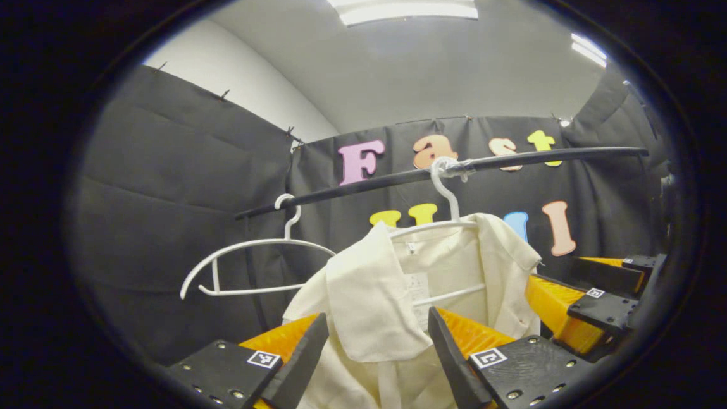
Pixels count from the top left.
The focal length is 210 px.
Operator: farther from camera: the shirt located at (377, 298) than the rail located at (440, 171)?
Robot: No.
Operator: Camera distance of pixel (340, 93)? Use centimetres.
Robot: The camera is 263.0 cm from pixel (340, 93).
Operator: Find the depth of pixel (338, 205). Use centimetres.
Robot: It's about 114.8 cm away.
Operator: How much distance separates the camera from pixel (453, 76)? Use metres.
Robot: About 1.959 m from the camera.
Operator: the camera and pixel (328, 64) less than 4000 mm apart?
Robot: Yes.
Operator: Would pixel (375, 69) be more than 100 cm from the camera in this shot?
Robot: Yes.
